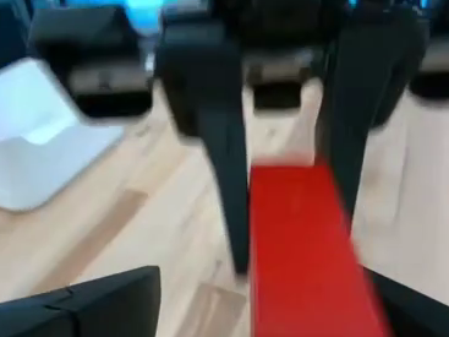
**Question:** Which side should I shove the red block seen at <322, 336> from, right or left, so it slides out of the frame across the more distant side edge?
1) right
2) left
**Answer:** 1

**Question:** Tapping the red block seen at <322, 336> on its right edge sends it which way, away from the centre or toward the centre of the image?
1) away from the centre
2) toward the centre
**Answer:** 2

